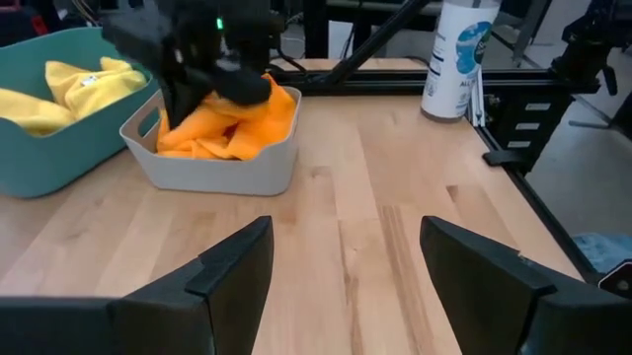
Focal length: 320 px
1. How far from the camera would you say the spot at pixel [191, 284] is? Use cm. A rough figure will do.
6 cm
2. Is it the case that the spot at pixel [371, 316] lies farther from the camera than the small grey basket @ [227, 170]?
nope
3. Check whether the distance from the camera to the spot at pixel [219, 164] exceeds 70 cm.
nope
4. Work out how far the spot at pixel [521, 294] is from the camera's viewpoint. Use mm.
61 mm
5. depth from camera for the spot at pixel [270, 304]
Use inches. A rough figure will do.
11 in
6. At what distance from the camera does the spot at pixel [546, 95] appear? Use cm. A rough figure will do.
59 cm
